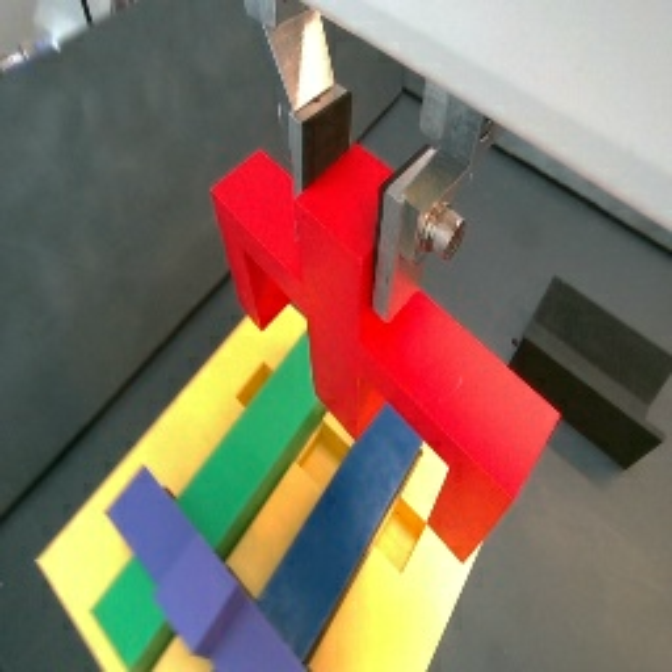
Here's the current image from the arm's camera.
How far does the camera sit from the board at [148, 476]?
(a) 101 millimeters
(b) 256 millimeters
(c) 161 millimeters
b
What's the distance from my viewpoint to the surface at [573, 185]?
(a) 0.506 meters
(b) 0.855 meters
a
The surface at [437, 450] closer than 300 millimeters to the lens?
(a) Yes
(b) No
a
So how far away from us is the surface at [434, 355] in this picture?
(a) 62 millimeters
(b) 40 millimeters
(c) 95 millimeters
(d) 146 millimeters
d
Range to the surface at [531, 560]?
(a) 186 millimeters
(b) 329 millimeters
b
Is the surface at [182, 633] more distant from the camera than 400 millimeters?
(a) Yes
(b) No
b
